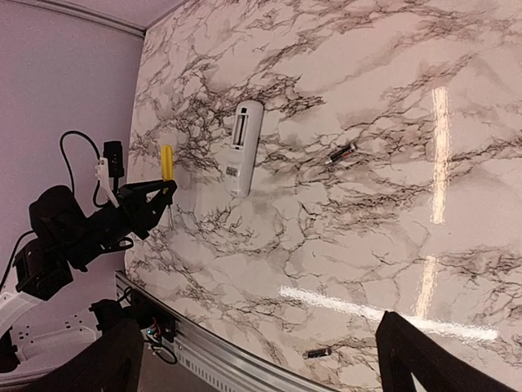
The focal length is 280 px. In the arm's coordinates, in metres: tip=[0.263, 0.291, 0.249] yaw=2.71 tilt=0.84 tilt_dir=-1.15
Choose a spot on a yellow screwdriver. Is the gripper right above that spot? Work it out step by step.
Yellow screwdriver: at (167, 154)
Where the gripper would land: (397, 247)
Error right in the image ≈ -0.330 m
Error up in the image ≈ 0.131 m
Image right, in the arm's axes = (cos(yaw), sin(yaw)) = (cos(2.71), sin(2.71)) = (-0.908, 0.418)
Image up, in the arm's axes = (-sin(yaw), cos(yaw)) = (-0.418, -0.908)
Move = error right × image right + error up × image up = -0.330 × (-0.908, 0.418) + 0.131 × (-0.418, -0.908) = (0.245, -0.257) m
Goal = tip + move = (0.263, 0.291) + (0.245, -0.257) = (0.508, 0.034) m
Distance to move = √(0.245² + (-0.257)²) = 0.355 m
Lined up (within 0.02 m)? 0.355 ≥ 0.02, so no
